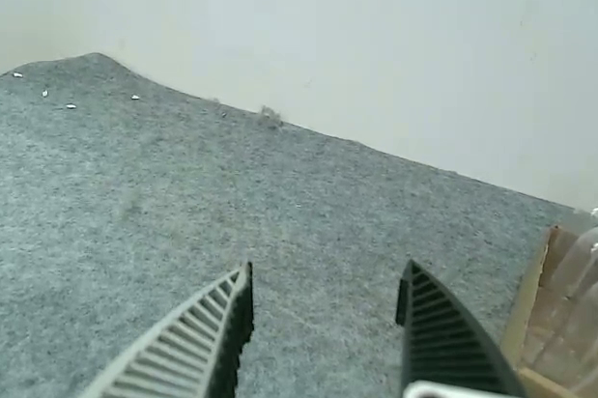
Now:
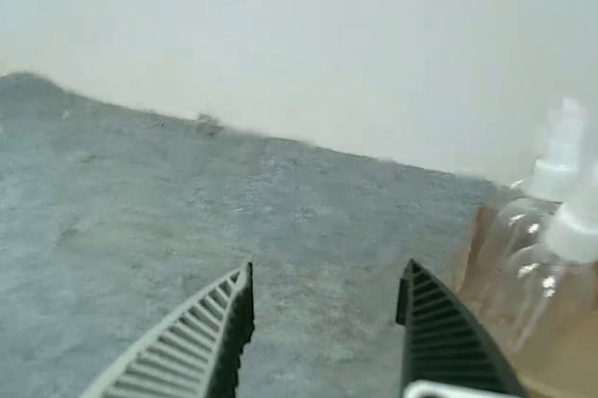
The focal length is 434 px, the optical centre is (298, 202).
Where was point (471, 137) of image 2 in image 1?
[543, 155]
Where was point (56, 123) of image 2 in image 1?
[126, 104]
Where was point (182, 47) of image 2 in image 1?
[251, 41]
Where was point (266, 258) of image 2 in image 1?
[322, 254]
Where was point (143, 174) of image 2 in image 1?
[205, 161]
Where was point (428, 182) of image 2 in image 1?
[492, 197]
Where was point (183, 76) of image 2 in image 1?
[248, 70]
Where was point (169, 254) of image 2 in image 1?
[227, 241]
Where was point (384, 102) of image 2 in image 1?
[452, 111]
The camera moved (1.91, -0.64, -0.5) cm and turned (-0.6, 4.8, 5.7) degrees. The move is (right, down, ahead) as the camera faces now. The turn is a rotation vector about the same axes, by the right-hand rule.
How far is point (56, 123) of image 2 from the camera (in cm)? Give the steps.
In image 1: (126, 104)
Lens distortion: small
Without the rotation = (126, 104) rotated by (0.6, -4.8, -5.7) degrees = (72, 115)
Disparity in x = 72 - 56 = 16 px
Pixels from centre = 72 - 298 = -226 px
Depth = (focal length * move right - pixels from centre * move ahead) / disparity = (434 * 1.91 - (-226) * (-0.5)) / 16 = (828.94 - 113) / 16 = 715.94 / 16 = 44.7 cm
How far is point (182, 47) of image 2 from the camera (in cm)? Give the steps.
In image 1: (251, 41)
Lens distortion: small
Without the rotation = (251, 41) rotated by (0.6, -4.8, -5.7) degrees = (197, 41)
Disparity in x = 197 - 182 = 15 px
Pixels from centre = 197 - 298 = -101 px
Depth = (focal length * move right - pixels from centre * move ahead) / disparity = (434 * 1.91 - (-101) * (-0.5)) / 15 = (828.94 - 50.5) / 15 = 778.44 / 15 = 51.9 cm
